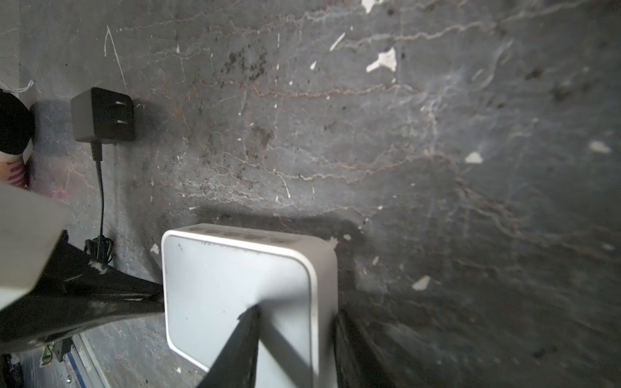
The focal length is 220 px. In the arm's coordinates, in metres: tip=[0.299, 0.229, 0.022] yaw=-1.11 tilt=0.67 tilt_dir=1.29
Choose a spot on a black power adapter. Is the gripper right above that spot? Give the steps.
Black power adapter: at (102, 109)
Spot straight below the gripper: (295, 318)
Error right in the picture ~ -0.164 m
Error up in the picture ~ 0.109 m
Picture right, in the arm's axes = (cos(yaw), sin(yaw)) = (cos(-1.11), sin(-1.11)) = (0.445, -0.896)
Picture up, in the arm's axes = (-sin(yaw), cos(yaw)) = (0.896, 0.445)
Move = error right * picture right + error up * picture up = -0.164 * (0.445, -0.896) + 0.109 * (0.896, 0.445) = (0.025, 0.195) m
Goal = tip + move = (0.299, 0.229) + (0.025, 0.195) = (0.324, 0.424) m
Distance to move = sqrt(0.025**2 + 0.195**2) = 0.197 m
Lined up (within 0.02 m)? 0.197 >= 0.02, so no
